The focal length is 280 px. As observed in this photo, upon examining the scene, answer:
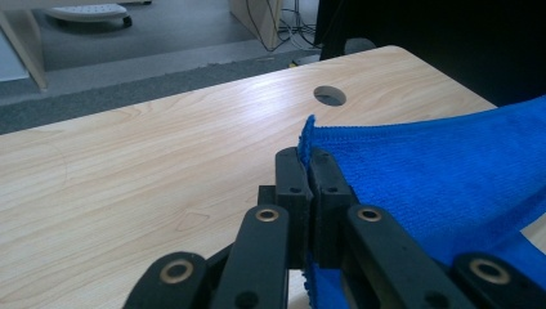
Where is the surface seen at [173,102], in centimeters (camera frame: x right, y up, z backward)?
(-12.9, 6.8, -36.0)

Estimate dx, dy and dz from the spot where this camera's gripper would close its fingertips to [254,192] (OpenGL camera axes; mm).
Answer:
(-29, -31, -170)

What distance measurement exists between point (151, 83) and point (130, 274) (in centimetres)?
124.3

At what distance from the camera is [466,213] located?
17.7 centimetres

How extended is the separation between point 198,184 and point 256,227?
22.7cm

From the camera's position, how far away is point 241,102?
1.239 ft

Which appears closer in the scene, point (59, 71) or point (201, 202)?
point (201, 202)

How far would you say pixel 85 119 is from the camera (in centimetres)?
32.2

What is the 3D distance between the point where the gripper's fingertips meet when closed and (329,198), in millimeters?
36

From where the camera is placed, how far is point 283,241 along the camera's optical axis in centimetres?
6.2

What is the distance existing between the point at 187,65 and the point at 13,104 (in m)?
0.722

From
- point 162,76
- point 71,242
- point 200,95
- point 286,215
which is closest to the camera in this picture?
point 286,215

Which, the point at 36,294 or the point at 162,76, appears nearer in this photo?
the point at 36,294

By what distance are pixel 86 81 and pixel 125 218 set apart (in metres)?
1.281

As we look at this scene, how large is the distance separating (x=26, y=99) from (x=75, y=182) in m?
1.211

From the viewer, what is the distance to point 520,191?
193 mm

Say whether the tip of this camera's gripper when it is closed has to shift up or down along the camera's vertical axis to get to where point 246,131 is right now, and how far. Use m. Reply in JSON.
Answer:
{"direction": "up", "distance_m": 0.035}

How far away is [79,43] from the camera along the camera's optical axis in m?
1.436

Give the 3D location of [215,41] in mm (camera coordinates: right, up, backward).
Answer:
(-334, 654, -1614)

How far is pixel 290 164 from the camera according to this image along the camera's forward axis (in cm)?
10.1

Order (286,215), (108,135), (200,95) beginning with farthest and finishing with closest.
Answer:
(200,95)
(108,135)
(286,215)

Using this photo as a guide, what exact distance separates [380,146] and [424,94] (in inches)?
13.56

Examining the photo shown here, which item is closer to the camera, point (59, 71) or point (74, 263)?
point (74, 263)

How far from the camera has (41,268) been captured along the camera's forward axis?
21.4cm

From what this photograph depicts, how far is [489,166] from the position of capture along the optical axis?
190 millimetres

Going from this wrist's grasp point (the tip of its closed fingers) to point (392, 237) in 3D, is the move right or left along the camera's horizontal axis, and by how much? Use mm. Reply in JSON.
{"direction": "right", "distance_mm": 17}

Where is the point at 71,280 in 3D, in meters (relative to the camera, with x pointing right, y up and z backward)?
(-0.154, -0.095, -0.211)
